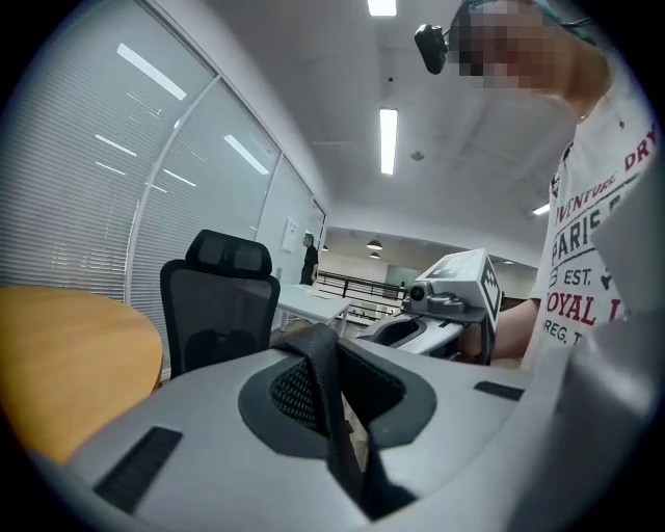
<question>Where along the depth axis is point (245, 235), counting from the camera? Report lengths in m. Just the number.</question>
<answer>1.40</answer>
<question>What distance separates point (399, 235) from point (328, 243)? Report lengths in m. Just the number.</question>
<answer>2.17</answer>
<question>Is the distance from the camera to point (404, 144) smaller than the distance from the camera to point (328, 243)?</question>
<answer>Yes.</answer>
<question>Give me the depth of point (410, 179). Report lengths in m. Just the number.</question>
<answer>2.94</answer>
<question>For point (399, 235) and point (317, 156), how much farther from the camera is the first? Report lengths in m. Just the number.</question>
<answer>0.75</answer>
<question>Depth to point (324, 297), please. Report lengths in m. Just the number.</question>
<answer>1.78</answer>
